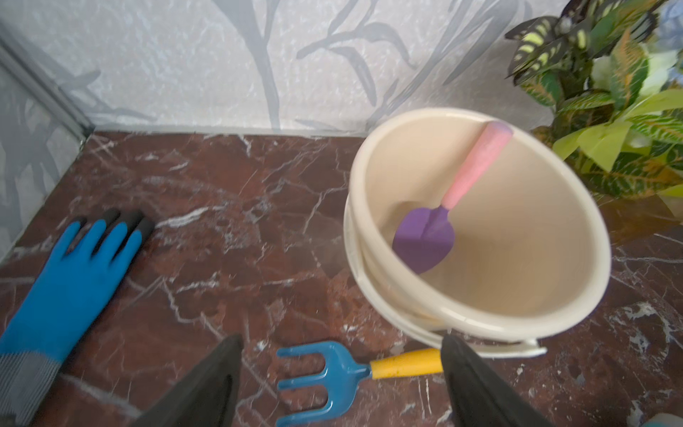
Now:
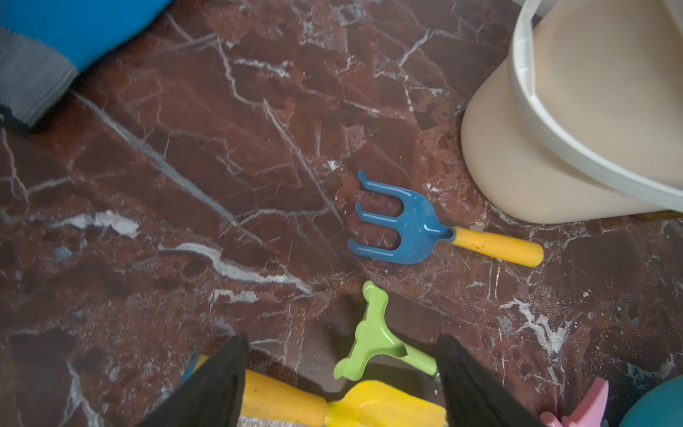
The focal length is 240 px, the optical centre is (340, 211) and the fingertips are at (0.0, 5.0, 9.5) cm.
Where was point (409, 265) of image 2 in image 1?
[342, 414]
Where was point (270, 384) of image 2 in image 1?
out of view
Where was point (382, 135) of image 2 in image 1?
[299, 298]
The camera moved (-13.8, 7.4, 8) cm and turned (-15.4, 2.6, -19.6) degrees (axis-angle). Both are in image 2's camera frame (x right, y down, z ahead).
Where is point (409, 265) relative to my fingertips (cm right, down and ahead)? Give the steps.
In image 1: (342, 414)
Lens distortion: small
With the camera's turn undone = (342, 414) rotated by (15.4, -2.6, 19.6) degrees = (284, 313)
Disparity in x = 284 - 409 = -125 px
Pixels from centre = 284 - 340 = -56 px
Depth = (focal length × move right - pixels from centre × move ahead) / disparity = (240 × (-13.8) - (-56) × 8) / (-125) = (-3312 - (-448)) / (-125) = -2864 / (-125) = 22.9 cm
Right of the camera ≈ 6.7 cm
Down from the camera ≈ 4.8 cm
From the fingertips = (right, down, depth) - fingertips = (6.7, 4.8, 22.9) - (0.0, 5.0, 9.5) = (6.7, -0.2, 13.4) cm
Between the fingers? no
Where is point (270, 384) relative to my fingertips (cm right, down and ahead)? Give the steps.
In image 1: out of view, so can't triangulate
Depth by eye ≈ 16.9 cm
Right of the camera ≈ -4.9 cm
Down from the camera ≈ 11.4 cm
From the fingertips = (right, down, depth) - fingertips = (-4.9, 11.4, 16.9) - (0.0, 5.0, 9.5) = (-4.9, 6.4, 7.4) cm
Between the fingers? no
